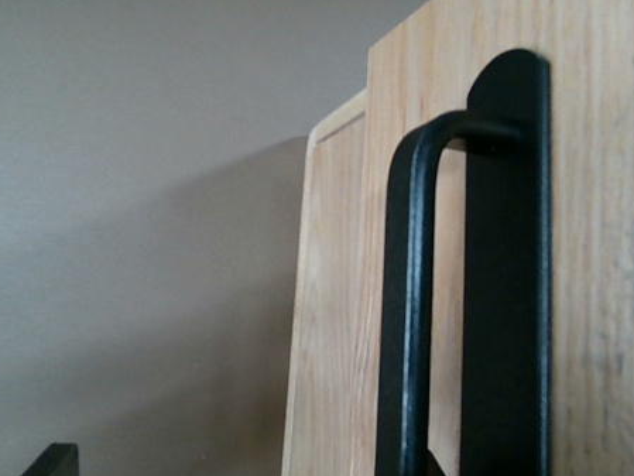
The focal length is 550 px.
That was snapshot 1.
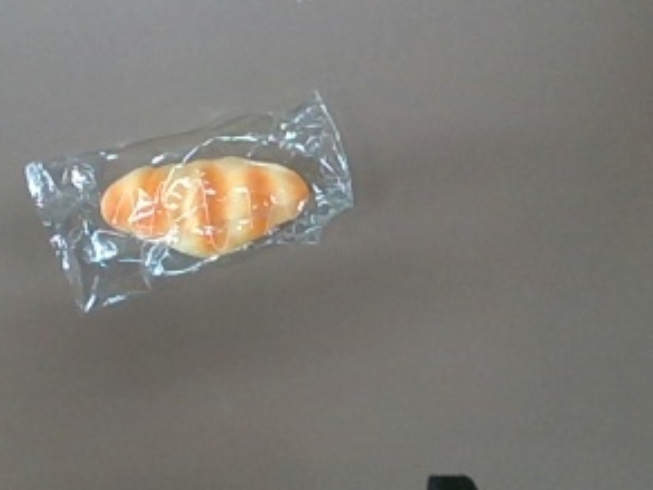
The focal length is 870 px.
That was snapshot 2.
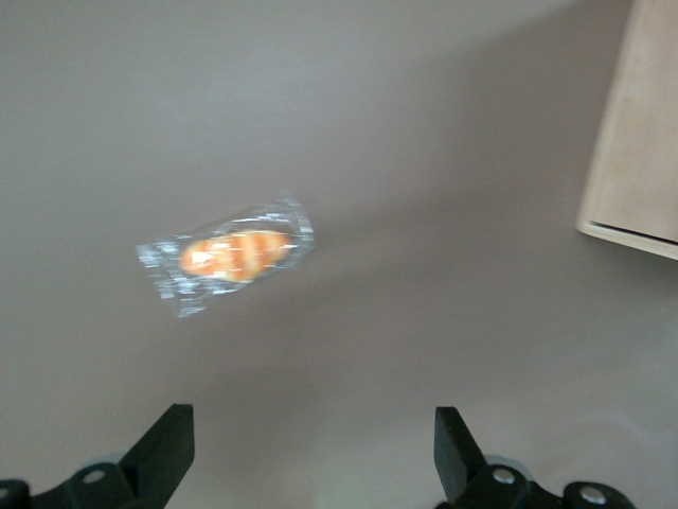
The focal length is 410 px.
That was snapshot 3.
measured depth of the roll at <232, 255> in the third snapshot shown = 497 mm.
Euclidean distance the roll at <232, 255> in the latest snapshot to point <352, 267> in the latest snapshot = 155 mm.
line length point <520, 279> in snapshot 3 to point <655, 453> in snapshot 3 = 422 mm.
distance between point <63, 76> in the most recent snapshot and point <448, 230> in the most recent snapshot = 492 mm.
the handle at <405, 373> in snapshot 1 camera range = 126 mm.
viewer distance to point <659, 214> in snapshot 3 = 475 mm.
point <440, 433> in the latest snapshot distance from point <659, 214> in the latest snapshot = 488 mm.
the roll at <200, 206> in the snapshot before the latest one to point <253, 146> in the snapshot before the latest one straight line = 53 mm.
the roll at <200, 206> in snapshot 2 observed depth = 539 mm.
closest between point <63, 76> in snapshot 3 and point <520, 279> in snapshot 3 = Point <63, 76> in snapshot 3.
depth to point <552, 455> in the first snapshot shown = 133 mm.
